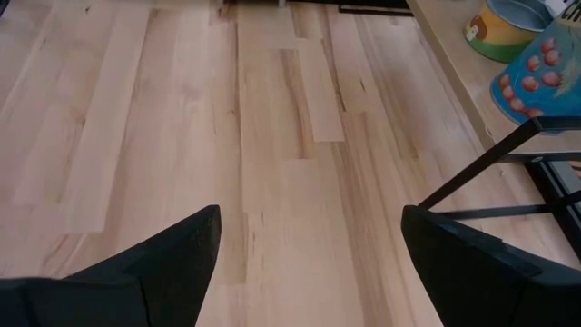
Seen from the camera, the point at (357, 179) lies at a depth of 35.8 cm.
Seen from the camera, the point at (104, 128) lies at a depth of 34.8 cm.
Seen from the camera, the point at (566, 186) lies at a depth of 36.9 cm.
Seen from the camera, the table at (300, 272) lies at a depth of 29.4 cm.
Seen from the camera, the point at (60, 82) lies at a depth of 37.3 cm.
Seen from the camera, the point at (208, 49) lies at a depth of 43.8 cm.
